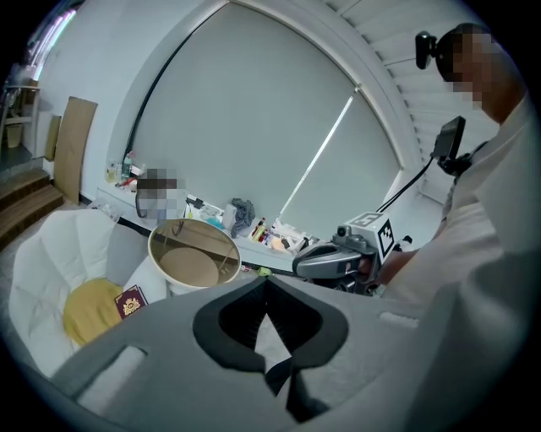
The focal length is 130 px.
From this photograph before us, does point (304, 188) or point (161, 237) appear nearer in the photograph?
point (161, 237)

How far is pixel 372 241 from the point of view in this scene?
0.184 m

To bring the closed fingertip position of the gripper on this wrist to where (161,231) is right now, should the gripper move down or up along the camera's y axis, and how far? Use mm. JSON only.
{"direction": "down", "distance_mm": 67}

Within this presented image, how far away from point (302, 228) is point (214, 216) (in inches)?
43.48

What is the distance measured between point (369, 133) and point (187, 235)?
259.3 cm

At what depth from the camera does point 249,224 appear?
1208 millimetres

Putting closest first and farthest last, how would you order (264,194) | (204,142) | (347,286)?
1. (347,286)
2. (204,142)
3. (264,194)

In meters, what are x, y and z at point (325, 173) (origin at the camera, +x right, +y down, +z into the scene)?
(0.660, -0.499, 1.435)

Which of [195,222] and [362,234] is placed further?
[195,222]

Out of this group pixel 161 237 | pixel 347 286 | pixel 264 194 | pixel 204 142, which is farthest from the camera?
pixel 264 194

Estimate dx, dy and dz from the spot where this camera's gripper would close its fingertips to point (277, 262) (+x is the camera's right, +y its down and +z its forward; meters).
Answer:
(0.083, 0.565, 1.444)

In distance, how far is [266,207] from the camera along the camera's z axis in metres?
1.422

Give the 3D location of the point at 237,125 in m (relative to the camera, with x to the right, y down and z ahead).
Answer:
(-0.310, -0.831, 1.023)

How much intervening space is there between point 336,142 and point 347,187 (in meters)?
0.641

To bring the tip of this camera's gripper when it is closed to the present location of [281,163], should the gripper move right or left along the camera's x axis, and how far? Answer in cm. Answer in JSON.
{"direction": "right", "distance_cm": 10.1}

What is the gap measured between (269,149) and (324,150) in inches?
25.68

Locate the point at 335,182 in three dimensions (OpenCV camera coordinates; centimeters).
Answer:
(83.8, -41.3, 152.3)

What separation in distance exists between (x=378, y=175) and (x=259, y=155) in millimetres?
1978

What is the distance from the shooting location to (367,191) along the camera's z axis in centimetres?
176.1

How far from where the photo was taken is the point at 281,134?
3.764ft

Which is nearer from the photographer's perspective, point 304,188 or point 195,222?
point 195,222

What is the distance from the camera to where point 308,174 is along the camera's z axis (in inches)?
54.48

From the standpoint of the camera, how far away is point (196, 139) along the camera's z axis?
0.981 metres

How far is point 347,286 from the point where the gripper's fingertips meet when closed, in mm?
165

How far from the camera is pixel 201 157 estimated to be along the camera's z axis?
1.059 m

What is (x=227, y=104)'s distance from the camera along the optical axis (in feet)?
3.017

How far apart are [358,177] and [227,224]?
1.857m
